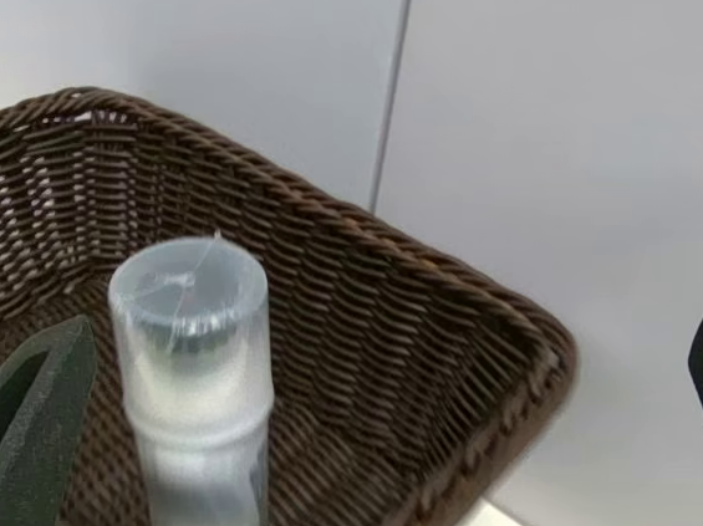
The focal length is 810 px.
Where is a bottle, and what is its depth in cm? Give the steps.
Position in the image: (195, 423)
Edge pixels: (136, 445), (268, 431)
Apparent span = √((268 - 136)² + (445 - 431)²) = 133 px
Actual span ≈ 3.5 cm
Depth = focal length × actual span / apparent span = 810 × 3.5 / 133 = 21.3 cm
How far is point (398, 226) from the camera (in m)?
0.338
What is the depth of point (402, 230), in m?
0.339
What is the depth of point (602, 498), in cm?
33.1
